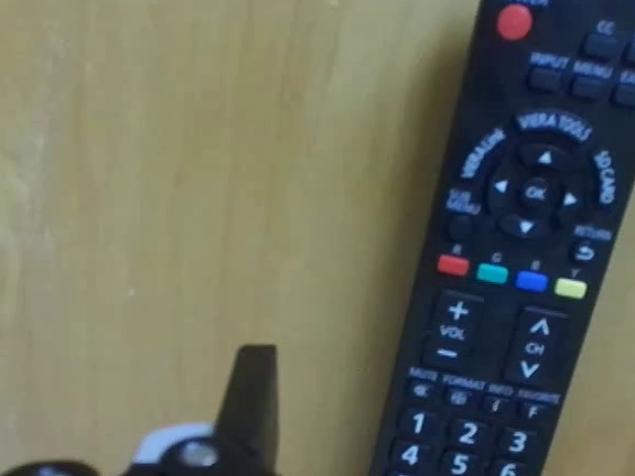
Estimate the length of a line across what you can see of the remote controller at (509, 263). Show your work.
Actual span ≈ 4.8 cm
Edges: (425, 241), (599, 288)
Span in the image = sqrt((599 - 425)^2 + (288 - 241)^2) = 180 px
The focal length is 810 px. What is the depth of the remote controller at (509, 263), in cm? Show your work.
Depth = focal length * actual span / span in the image = 810 * 4.8 / 180 = 21.6 cm
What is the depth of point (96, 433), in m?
0.264
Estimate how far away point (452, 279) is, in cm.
21.7
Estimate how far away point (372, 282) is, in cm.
24.1
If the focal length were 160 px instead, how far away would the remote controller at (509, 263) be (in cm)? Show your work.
Depth = focal length * actual span / span in the image = 160 * 4.8 / 180 = 4.3 cm
